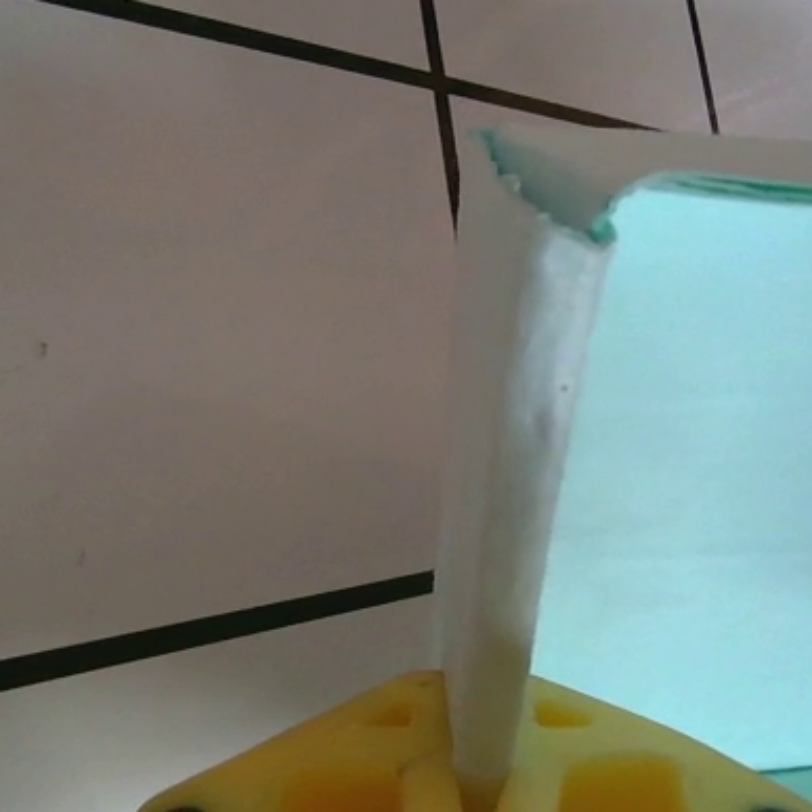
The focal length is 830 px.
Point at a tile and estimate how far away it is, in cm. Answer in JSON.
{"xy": [177, 244], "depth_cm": 13.3}
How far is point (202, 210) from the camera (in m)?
0.136
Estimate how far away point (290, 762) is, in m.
0.071
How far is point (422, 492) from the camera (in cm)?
15.4
